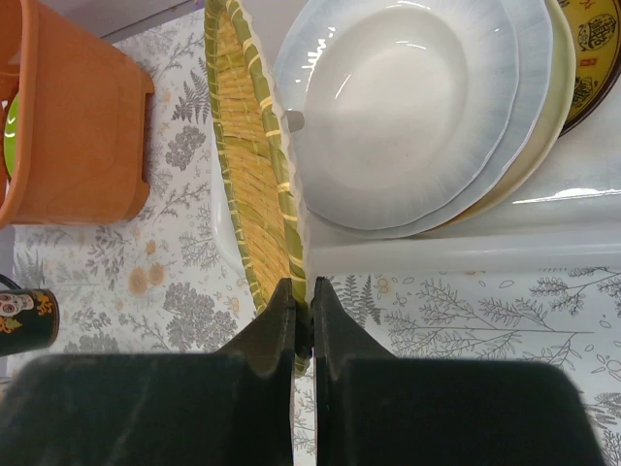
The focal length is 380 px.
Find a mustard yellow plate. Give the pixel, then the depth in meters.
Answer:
(594,49), 0.262 meters

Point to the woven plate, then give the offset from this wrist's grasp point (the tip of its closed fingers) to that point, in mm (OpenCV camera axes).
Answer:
[250, 175], offset (-31, -53, 59)

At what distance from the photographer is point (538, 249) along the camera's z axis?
0.623 feet

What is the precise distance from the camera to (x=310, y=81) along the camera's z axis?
0.996 ft

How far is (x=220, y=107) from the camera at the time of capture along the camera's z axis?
0.740ft

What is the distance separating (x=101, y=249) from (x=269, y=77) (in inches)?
22.24

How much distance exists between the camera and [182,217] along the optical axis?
19.48 inches

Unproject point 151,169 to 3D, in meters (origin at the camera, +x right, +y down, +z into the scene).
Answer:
(-0.222, -0.095, 0.530)

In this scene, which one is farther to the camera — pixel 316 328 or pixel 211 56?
pixel 211 56

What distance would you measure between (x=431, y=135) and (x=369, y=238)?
0.274 feet

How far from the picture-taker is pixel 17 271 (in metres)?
0.71

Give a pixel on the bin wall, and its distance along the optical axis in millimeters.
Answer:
(466, 254), 206 millimeters

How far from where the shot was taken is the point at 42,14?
1.307 feet

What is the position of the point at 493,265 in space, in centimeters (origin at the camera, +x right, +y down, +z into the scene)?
(9.8, 1.5, 20.3)

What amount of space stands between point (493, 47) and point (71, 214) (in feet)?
1.52

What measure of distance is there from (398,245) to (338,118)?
13.1cm

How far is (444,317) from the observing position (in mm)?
328

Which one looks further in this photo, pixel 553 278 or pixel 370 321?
pixel 370 321

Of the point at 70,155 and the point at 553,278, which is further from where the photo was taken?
the point at 70,155

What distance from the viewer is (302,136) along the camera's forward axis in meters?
0.31
